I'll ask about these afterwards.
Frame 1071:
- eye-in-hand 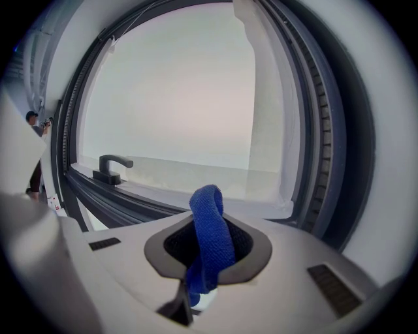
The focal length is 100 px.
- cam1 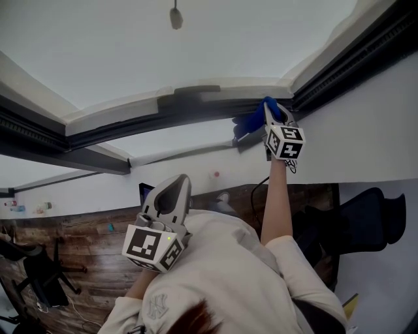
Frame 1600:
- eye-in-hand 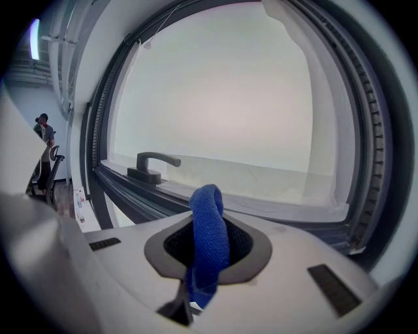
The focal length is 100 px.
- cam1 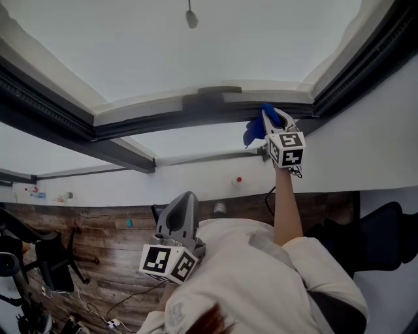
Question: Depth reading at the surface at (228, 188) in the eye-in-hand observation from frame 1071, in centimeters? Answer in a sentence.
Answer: The depth of the surface at (228, 188) in the eye-in-hand observation from frame 1071 is 15.5 cm.

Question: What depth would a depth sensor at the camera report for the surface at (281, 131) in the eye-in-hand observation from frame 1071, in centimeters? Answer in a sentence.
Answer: As far as I can tell, the surface at (281, 131) in the eye-in-hand observation from frame 1071 is 12.7 cm from the camera.

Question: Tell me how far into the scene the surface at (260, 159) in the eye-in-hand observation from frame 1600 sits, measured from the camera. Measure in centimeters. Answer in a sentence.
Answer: The depth of the surface at (260, 159) in the eye-in-hand observation from frame 1600 is 13.7 cm.

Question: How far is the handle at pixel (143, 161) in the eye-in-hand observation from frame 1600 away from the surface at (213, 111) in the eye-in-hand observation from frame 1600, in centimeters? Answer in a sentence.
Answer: The direct distance between the handle at pixel (143, 161) in the eye-in-hand observation from frame 1600 and the surface at (213, 111) in the eye-in-hand observation from frame 1600 works out to 18.2 cm.

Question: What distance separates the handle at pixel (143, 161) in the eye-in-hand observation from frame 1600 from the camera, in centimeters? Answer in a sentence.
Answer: Looking through the camera, the handle at pixel (143, 161) in the eye-in-hand observation from frame 1600 is about 19.6 cm away.

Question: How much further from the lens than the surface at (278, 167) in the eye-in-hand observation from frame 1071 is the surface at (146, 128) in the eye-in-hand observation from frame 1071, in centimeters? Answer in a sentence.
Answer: Seen from the camera, the surface at (146, 128) in the eye-in-hand observation from frame 1071 lies further off than the surface at (278, 167) in the eye-in-hand observation from frame 1071 by about 3.4 cm.

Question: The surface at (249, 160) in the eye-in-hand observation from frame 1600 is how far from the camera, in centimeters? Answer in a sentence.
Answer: The camera sees the surface at (249, 160) in the eye-in-hand observation from frame 1600 at a depth of 14.3 cm.

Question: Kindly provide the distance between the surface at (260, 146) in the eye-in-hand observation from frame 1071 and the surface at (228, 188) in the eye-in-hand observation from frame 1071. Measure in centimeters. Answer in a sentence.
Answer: The distance separating the surface at (260, 146) in the eye-in-hand observation from frame 1071 and the surface at (228, 188) in the eye-in-hand observation from frame 1071 is roughly 8.4 cm.

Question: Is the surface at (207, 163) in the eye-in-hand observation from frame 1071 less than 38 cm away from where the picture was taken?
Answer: Yes.

